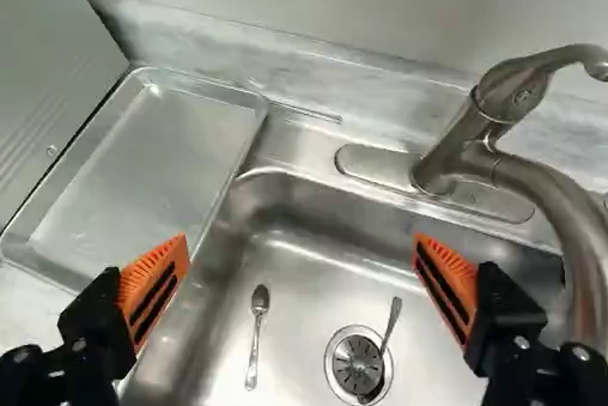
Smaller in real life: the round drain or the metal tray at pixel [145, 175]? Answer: round drain
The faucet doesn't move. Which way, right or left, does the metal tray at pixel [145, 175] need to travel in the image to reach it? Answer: right
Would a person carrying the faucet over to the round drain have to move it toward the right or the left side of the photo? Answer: left
